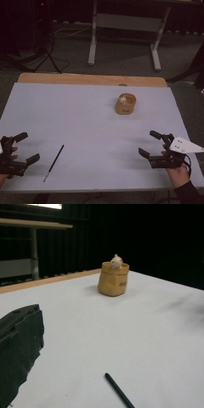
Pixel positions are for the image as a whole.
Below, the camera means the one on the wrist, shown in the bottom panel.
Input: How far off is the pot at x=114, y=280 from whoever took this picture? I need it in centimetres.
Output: 47.6
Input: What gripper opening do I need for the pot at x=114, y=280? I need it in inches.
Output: 2.8
